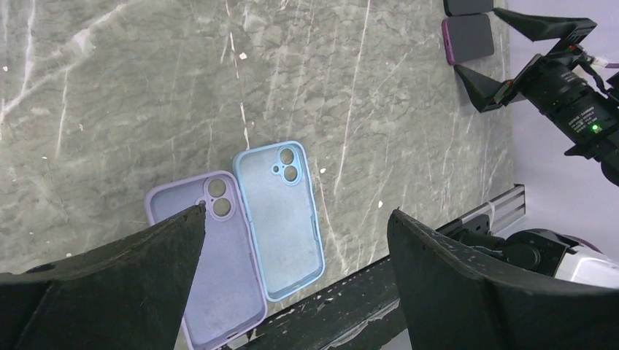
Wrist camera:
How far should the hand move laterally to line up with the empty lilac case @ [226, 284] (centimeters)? 6.9 left
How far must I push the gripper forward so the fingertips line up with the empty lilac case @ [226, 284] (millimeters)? 24
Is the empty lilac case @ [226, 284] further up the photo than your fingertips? no
